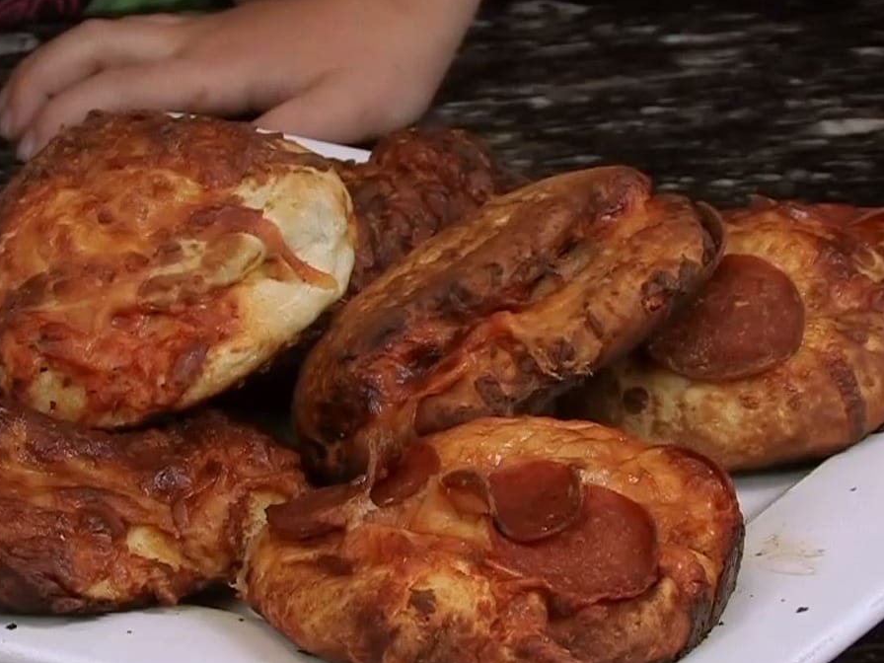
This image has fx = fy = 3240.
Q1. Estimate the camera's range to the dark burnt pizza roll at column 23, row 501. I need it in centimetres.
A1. It's roughly 69.3 centimetres from the lens.

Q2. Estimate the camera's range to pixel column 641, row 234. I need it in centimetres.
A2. It's roughly 72.3 centimetres from the lens.

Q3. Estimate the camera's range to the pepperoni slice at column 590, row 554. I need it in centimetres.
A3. It's roughly 66.1 centimetres from the lens.

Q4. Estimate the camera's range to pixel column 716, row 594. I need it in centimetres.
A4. It's roughly 66.6 centimetres from the lens.

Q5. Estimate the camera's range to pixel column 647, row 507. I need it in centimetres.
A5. It's roughly 67.4 centimetres from the lens.

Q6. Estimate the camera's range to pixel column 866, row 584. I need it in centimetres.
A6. It's roughly 68.3 centimetres from the lens.

